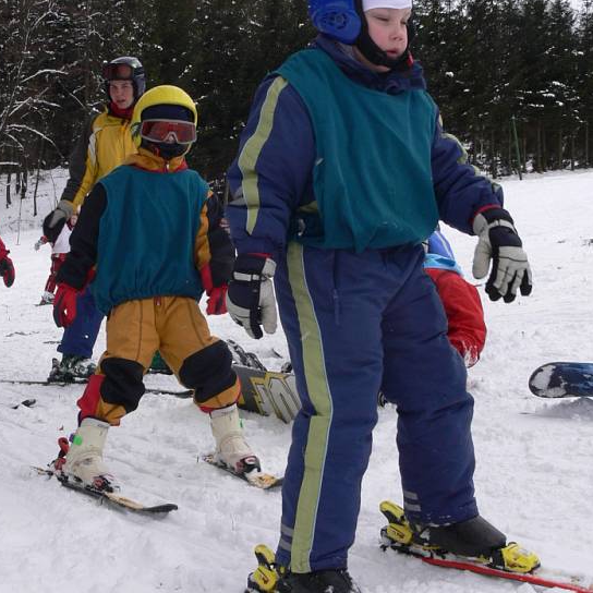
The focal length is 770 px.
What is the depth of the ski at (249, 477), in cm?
335.2
